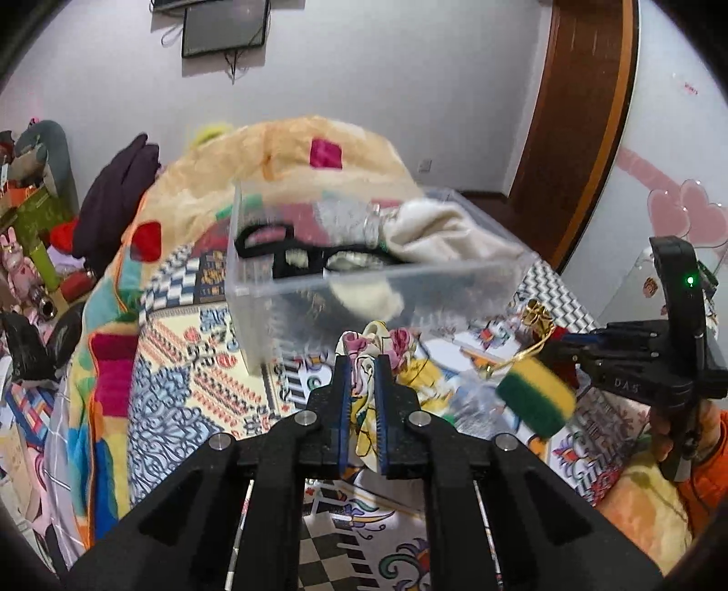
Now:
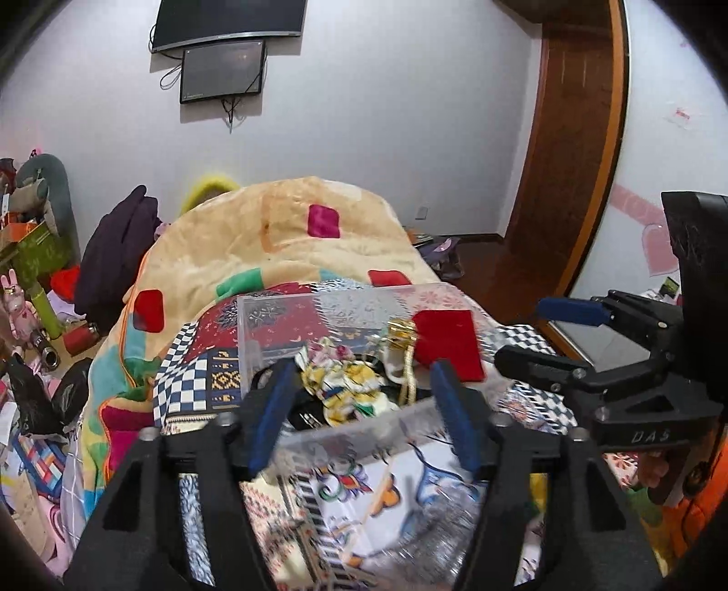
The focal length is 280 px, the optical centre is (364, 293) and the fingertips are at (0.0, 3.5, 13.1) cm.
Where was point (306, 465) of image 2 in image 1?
[295, 353]
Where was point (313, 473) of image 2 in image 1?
[302, 363]
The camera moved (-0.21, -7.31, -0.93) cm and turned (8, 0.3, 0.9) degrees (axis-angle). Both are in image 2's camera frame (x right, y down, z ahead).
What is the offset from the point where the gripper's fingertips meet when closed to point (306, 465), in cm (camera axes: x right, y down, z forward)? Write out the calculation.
In image 1: (295, 353)
Lens distortion: too large to triangulate
Estimated depth ≈ 18.9 cm
Right of the camera ≈ -4.6 cm
Down from the camera ≈ 13.7 cm
From the fingertips = (right, down, depth) - fingertips = (-4.6, 13.7, 18.9) - (0.0, 3.5, 13.1) = (-4.6, 10.2, 5.8) cm
Between the fingers? no
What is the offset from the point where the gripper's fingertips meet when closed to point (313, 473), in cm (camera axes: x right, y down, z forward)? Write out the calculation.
In image 1: (302, 363)
Lens distortion: too large to triangulate
Estimated depth ≈ 19.6 cm
Right of the camera ≈ -4.3 cm
Down from the camera ≈ 15.1 cm
From the fingertips = (right, down, depth) - fingertips = (-4.3, 15.1, 19.6) - (0.0, 3.5, 13.1) = (-4.3, 11.6, 6.5) cm
Between the fingers? no
